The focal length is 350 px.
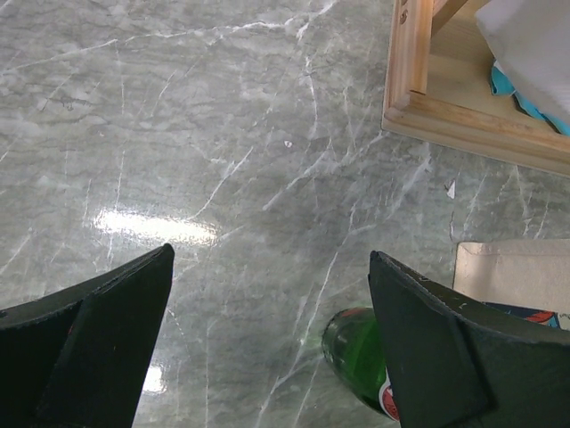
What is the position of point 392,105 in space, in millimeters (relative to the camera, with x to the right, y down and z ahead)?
(103, -105, 330)

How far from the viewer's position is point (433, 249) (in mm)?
344

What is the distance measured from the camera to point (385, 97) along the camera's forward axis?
35.1 centimetres

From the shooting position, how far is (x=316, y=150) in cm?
33.1

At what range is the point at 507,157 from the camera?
0.367 m

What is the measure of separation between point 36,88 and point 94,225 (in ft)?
0.406

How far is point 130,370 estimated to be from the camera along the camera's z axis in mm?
110

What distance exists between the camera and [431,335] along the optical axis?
0.283ft

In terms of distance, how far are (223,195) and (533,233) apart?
0.332m

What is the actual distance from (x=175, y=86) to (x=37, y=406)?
0.947 feet

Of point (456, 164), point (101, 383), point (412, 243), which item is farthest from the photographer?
point (456, 164)

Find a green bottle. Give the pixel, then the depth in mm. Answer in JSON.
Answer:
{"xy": [352, 352], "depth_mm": 242}

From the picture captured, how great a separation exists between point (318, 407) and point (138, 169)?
25.4cm

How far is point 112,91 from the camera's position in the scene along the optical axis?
0.297 m

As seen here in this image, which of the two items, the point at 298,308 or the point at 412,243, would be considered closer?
the point at 298,308

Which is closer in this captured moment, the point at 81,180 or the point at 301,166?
the point at 81,180

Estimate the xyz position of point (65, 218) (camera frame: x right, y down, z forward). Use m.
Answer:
(-0.174, 0.002, 0.275)

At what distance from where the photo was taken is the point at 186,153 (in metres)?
0.304
